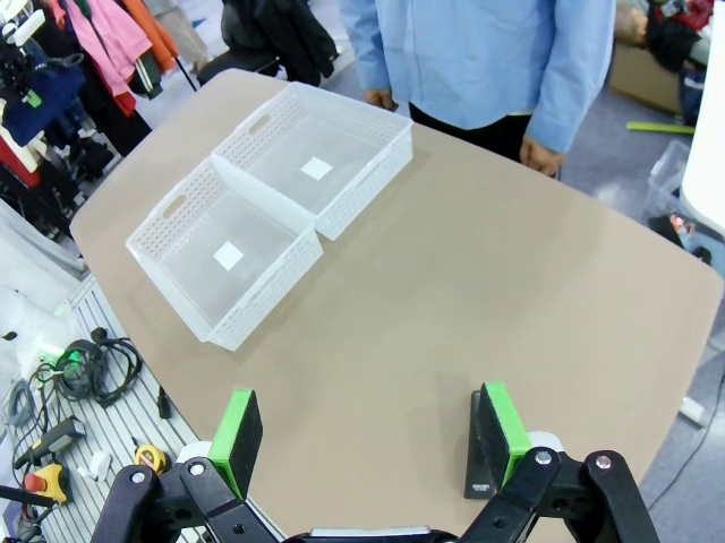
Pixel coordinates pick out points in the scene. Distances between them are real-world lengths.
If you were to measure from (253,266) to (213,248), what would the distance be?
9.7cm

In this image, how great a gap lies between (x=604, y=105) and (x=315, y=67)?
5.376 feet

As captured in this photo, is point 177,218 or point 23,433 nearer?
point 177,218

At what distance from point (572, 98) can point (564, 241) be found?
214 mm

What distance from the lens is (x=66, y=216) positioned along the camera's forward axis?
2.114 m

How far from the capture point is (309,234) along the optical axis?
532 millimetres

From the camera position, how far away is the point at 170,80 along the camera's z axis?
2956 mm

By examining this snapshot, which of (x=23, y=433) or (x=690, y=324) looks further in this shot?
(x=23, y=433)

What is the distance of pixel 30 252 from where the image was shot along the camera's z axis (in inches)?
61.80

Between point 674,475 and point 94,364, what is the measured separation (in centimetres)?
168.3

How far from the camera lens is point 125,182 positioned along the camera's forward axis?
0.849 metres

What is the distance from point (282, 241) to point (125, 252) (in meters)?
0.363

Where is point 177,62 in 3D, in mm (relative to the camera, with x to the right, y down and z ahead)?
(-962, -1123, 1779)

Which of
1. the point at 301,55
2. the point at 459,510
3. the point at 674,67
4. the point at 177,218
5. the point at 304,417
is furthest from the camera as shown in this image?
the point at 301,55

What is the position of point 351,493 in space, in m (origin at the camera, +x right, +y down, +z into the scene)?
(-0.013, 0.243, 0.423)

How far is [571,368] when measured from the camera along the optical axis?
42.5 cm

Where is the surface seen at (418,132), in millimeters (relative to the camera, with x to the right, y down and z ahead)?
(94, -246, 660)

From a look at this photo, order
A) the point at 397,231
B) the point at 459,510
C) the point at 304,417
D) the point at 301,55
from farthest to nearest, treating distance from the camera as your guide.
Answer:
the point at 301,55 > the point at 397,231 > the point at 304,417 > the point at 459,510

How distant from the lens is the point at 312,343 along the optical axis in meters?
0.527

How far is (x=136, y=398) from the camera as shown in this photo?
71.8 cm

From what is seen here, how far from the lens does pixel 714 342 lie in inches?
38.51

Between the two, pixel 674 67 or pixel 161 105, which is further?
pixel 161 105

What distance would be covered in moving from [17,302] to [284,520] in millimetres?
768
